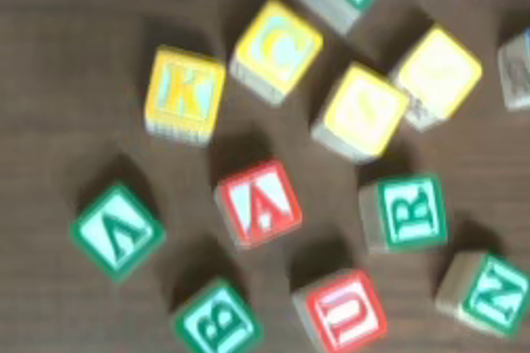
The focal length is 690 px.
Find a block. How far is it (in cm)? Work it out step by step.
Pixel: (277, 49)
Edge pixels: (245, 31), (304, 73)
Apparent size = √((304 - 245)² + (73 - 31)²) = 72 px
Actual size ≈ 3.1 cm
Depth = focal length · actual size / apparent size = 690 · 3.1 / 72 = 29.7 cm
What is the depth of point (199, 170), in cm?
32.4
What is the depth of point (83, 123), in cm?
31.7
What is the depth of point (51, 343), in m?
0.32
